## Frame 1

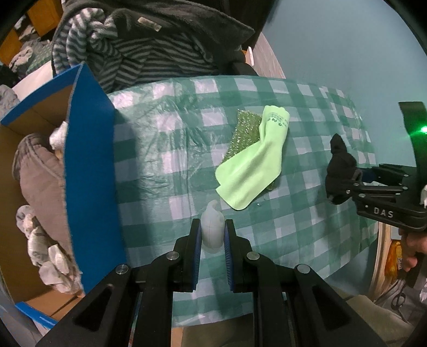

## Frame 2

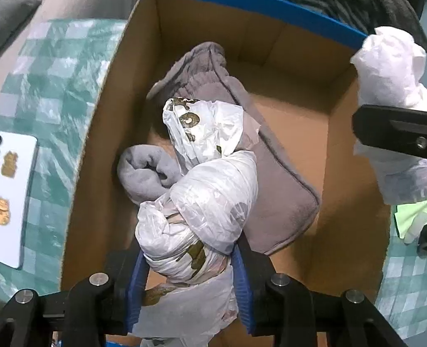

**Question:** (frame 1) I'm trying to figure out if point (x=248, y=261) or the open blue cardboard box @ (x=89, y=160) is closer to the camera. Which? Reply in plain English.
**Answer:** Of point (x=248, y=261) and the open blue cardboard box @ (x=89, y=160), the shallower in depth is point (x=248, y=261).

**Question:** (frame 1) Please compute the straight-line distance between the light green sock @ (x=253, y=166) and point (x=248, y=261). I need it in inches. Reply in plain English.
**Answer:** The actual distance between the light green sock @ (x=253, y=166) and point (x=248, y=261) is close to 5.4 inches.

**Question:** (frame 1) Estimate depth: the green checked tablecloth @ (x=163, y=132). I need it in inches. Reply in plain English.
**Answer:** The green checked tablecloth @ (x=163, y=132) sits 8.6 inches from the camera.

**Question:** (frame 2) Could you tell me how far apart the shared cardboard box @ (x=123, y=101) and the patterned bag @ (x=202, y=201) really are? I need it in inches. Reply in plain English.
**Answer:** Straight-line distance, the shared cardboard box @ (x=123, y=101) to the patterned bag @ (x=202, y=201): 5.7 inches.

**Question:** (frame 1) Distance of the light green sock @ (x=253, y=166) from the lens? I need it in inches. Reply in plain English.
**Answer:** The depth of the light green sock @ (x=253, y=166) is 7.8 inches.

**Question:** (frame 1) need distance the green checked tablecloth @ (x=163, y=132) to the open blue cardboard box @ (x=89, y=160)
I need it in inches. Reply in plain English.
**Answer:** Straight-line distance, the green checked tablecloth @ (x=163, y=132) to the open blue cardboard box @ (x=89, y=160): 4.3 inches.

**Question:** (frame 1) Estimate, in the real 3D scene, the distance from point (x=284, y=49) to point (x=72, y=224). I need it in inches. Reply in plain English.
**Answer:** The Euclidean distance from point (x=284, y=49) to point (x=72, y=224) measures 36.1 inches.

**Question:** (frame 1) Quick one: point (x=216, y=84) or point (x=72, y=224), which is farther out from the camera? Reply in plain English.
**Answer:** For point (x=72, y=224) versus point (x=216, y=84), the deeper object is point (x=216, y=84).

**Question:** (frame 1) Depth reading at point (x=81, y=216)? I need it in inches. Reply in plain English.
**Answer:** The camera is separated from point (x=81, y=216) by 4.1 inches.

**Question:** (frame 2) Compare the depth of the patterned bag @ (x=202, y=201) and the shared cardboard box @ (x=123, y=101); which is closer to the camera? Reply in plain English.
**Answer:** From the camera's viewpoint, the closer of the patterned bag @ (x=202, y=201) and the shared cardboard box @ (x=123, y=101) is the patterned bag.

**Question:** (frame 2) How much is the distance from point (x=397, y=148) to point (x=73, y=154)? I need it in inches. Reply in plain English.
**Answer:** Taking depth into account, point (x=397, y=148) and point (x=73, y=154) are 10.9 inches apart.

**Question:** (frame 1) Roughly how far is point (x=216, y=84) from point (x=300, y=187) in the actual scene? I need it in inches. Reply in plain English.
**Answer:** Point (x=216, y=84) and point (x=300, y=187) sit about 8.3 inches from each other.

